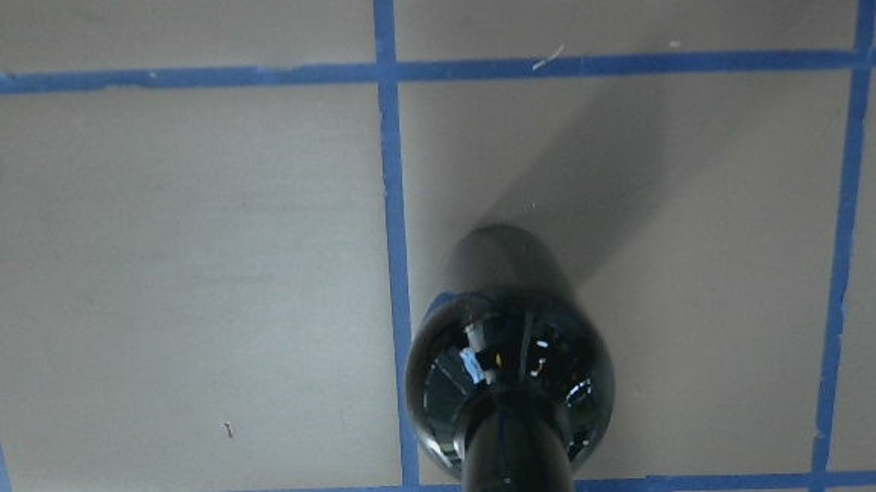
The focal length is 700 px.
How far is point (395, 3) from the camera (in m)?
0.346
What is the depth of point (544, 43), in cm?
35.2
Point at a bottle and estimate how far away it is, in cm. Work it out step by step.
Pixel: (507, 374)
Endpoints: (430, 453), (611, 404)
Apparent size = √((611 - 430)² + (453 - 404)²) = 188 px
True size ≈ 6.4 cm
Distance = focal length · true size / apparent size = 700 · 6.4 / 188 = 23.8 cm
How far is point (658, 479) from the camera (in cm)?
41.4
